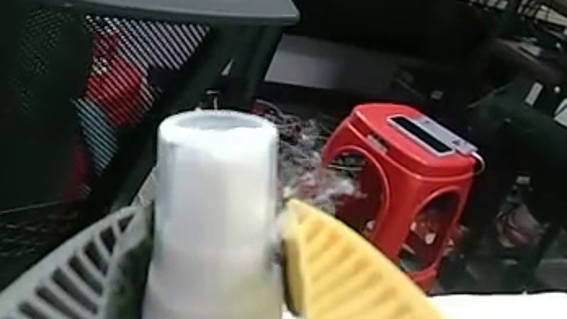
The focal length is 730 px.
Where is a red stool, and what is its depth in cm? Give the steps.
Pixel: (402, 162)
Endpoints: (328, 137), (458, 224)
Size in pixels = sqrt((458 - 328)**2 + (224 - 137)**2) = 156 px
Physical size ~ 36.3 cm
Distance from the camera = focal length * physical size / size in pixels = 730 * 36.3 / 156 = 169.9 cm
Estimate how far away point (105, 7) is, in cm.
36.1
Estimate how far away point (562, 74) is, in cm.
179.0
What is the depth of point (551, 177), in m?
1.72
